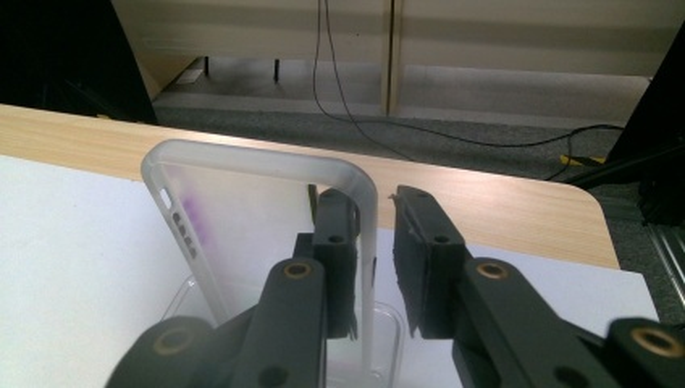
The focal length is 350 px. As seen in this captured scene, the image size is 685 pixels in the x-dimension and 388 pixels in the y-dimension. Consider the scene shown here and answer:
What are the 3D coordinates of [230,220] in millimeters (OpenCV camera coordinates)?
(-34, 8, 108)

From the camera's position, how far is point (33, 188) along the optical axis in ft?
1.03

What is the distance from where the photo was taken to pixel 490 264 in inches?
2.88

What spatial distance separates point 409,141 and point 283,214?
140.4 cm

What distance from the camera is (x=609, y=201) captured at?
46.49 inches

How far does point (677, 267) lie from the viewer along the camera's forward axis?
1003 millimetres

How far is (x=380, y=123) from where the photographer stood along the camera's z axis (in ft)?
5.06

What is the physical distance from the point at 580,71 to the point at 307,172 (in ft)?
4.79

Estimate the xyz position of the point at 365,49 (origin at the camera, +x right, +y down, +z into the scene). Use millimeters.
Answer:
(90, -538, 1310)

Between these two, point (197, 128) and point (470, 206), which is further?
point (197, 128)

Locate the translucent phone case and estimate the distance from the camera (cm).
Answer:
[259, 235], 11.4 cm

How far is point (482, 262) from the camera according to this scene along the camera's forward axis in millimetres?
74

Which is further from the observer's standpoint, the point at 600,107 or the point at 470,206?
the point at 600,107

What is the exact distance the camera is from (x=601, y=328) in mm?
204

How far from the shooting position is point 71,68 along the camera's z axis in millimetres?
1229

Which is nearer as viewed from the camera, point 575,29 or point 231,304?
point 231,304

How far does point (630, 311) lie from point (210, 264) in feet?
0.79

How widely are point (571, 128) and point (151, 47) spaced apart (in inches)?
71.29
